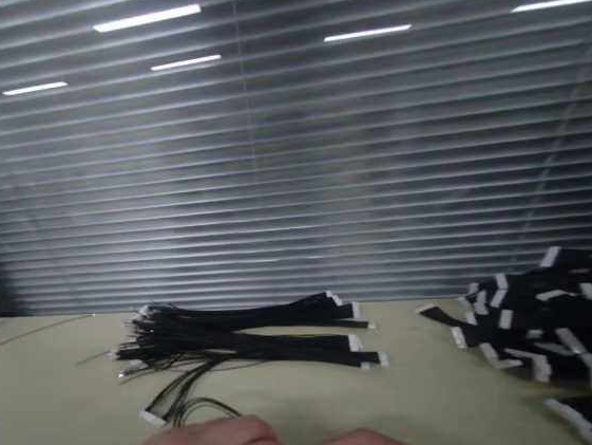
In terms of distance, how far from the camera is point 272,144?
0.49 metres

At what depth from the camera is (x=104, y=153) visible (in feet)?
1.54

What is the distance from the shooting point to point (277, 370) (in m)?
0.34

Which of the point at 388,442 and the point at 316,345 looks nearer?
the point at 388,442

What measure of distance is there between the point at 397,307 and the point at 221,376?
29.3 cm

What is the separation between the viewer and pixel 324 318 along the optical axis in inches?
18.22

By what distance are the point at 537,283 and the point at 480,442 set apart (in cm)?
30.6

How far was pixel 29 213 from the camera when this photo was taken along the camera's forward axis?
49.1 cm

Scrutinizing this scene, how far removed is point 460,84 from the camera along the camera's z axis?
1.611 feet

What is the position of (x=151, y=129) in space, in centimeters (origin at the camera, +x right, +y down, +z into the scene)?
(-19.1, -16.2, 46.6)

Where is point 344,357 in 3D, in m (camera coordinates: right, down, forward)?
(0.060, 0.205, 0.372)

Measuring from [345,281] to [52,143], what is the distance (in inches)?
20.39

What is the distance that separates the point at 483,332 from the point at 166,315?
0.42 metres

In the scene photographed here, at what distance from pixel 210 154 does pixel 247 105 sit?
0.09m

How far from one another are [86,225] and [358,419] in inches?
20.28

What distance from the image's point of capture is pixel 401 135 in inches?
19.54

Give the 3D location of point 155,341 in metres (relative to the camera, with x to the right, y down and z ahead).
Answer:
(-0.183, 0.207, 0.391)

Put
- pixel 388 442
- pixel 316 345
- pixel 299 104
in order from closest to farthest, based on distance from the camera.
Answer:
1. pixel 388 442
2. pixel 316 345
3. pixel 299 104

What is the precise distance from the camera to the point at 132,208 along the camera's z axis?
0.50m

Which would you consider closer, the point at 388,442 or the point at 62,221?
the point at 388,442

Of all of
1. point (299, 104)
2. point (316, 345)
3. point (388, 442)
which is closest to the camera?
point (388, 442)

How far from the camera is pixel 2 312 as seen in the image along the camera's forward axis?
1.720 feet

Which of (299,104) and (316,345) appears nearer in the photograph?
(316,345)
